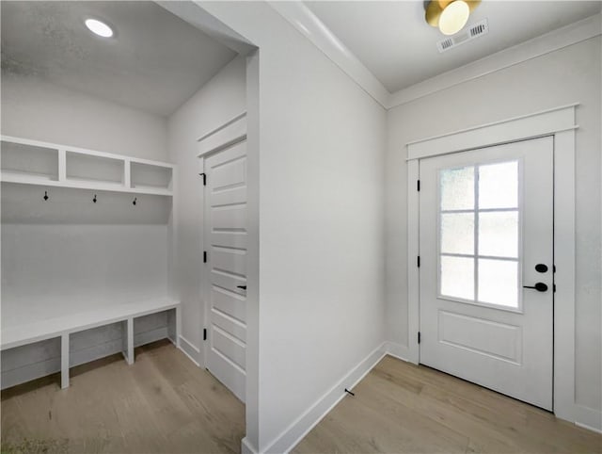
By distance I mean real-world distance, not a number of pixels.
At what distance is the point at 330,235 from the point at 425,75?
67.6 inches

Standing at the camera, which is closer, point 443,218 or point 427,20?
point 427,20

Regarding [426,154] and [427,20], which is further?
[426,154]

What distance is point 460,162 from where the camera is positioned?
2070 mm

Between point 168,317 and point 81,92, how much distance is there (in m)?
2.27

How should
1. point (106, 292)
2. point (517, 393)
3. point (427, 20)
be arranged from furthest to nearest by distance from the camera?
1. point (106, 292)
2. point (517, 393)
3. point (427, 20)

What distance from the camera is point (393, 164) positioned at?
247 centimetres

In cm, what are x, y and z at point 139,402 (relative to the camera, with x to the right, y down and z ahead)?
(-119, 130, 179)

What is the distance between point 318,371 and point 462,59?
2.65m

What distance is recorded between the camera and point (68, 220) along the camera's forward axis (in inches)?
82.0

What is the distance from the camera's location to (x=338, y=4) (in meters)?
1.49

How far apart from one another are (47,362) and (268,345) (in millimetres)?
2177

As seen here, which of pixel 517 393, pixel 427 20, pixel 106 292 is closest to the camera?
pixel 427 20

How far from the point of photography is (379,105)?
7.82ft

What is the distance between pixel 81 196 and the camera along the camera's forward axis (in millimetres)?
2131

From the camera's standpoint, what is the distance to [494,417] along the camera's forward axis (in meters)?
1.66

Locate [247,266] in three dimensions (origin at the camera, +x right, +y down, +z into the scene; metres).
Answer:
(-0.30, 0.22, 1.36)

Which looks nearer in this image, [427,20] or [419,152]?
[427,20]

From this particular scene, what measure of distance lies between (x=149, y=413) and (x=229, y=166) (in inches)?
73.3

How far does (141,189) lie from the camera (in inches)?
93.2

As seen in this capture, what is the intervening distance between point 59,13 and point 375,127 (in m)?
2.28

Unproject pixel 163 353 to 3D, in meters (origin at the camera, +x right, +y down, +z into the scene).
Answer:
(-1.40, 1.28, 2.46)

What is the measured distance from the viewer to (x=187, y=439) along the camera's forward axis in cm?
149
